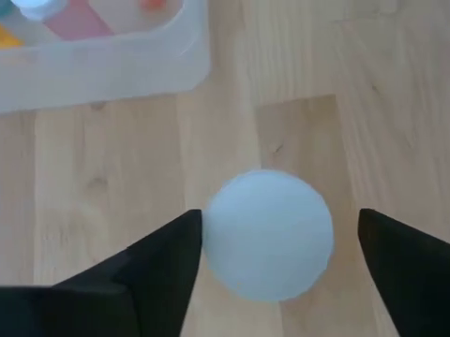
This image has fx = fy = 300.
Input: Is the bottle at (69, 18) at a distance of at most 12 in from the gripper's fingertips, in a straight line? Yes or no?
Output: yes
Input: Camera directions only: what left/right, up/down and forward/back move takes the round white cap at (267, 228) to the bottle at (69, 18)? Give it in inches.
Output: 3.6 in to the left; 3.6 in up; 1.5 in forward
